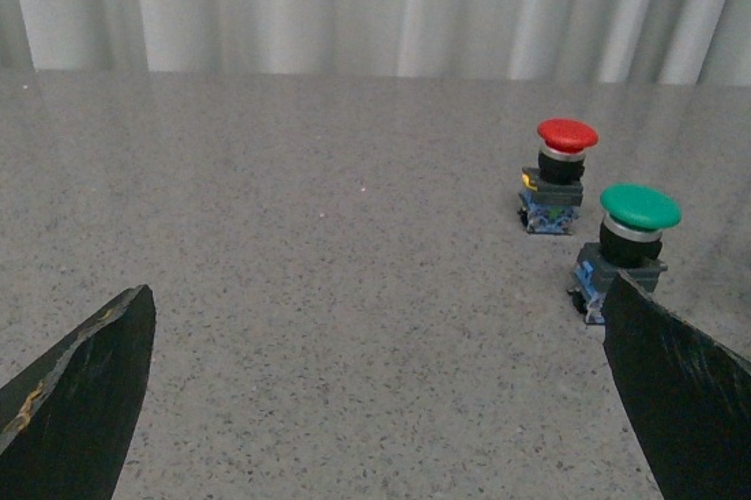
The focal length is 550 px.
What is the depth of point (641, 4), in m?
0.639
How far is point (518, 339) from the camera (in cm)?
29.8
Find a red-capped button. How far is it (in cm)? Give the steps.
Location: (567, 135)
Endpoints: (540, 136), (597, 136)
Span in the image = 597 - 540 = 57 px
True span ≈ 3.6 cm
Depth = focal length · true span / span in the image = 550 · 3.6 / 57 = 34.7 cm
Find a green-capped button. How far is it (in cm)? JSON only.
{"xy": [637, 206], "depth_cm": 27.9}
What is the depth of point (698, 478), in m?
0.078
